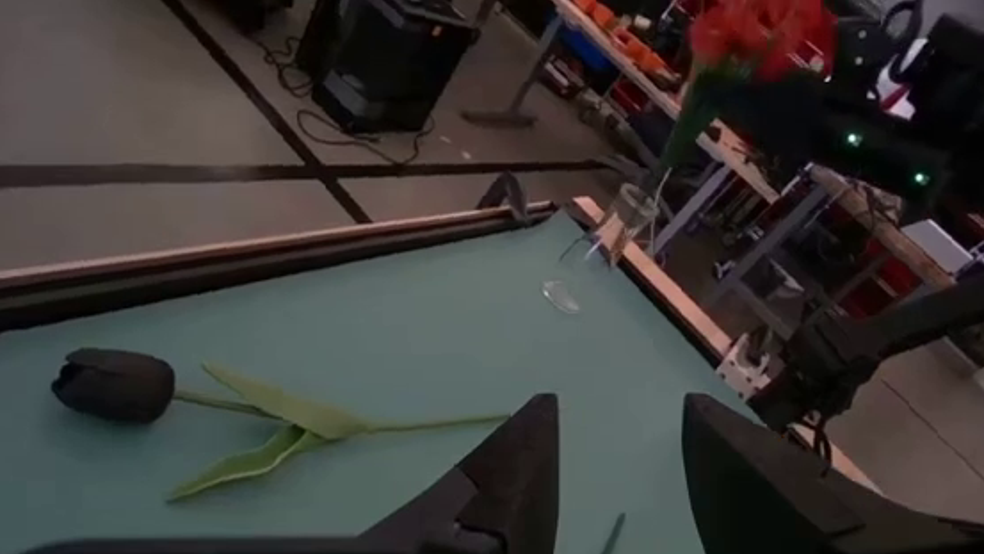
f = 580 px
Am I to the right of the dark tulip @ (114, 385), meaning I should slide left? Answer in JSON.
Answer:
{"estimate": true}
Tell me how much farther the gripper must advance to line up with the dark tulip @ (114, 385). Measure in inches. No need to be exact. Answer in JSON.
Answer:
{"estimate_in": 6}
